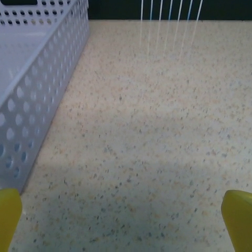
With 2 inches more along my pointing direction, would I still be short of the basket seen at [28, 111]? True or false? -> True.
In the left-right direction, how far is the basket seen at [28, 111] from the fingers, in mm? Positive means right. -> -76
